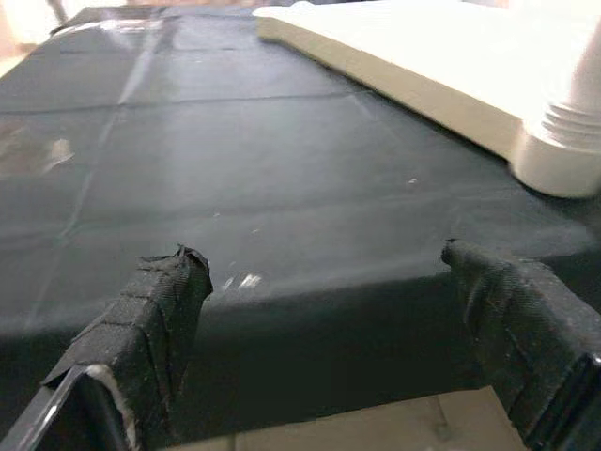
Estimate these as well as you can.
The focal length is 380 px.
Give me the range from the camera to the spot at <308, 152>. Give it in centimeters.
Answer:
Maybe 30.1 cm.
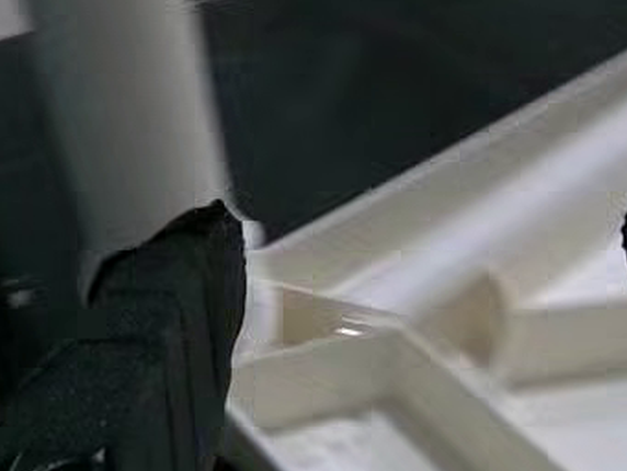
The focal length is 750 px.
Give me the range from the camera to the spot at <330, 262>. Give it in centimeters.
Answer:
Maybe 26.9 cm.
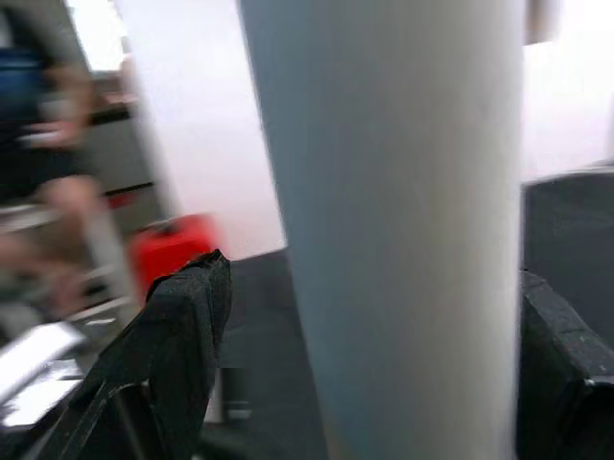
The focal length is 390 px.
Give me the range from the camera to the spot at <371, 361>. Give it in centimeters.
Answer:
Maybe 5.9 cm.
